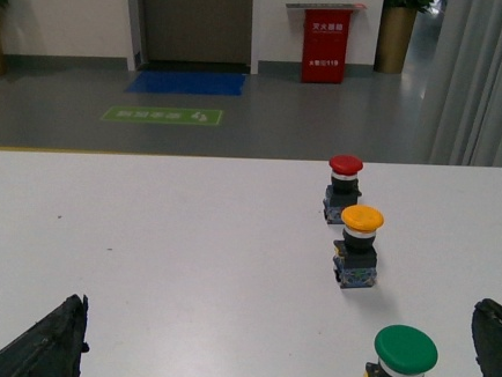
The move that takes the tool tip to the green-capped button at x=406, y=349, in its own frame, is 3.7 inches to the right, 5.5 inches down and 4.7 inches forward.
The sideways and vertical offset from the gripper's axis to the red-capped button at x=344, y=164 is 4.4 inches to the right and 5.7 inches down.
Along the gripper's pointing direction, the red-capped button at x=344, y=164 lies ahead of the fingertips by 15.3 inches.
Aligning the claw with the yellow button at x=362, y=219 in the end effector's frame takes 4.1 inches to the right and 5.6 inches down.
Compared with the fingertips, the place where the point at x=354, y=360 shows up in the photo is lower.
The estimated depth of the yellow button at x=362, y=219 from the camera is 16.0 inches.
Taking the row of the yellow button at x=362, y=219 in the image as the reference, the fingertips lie below it.
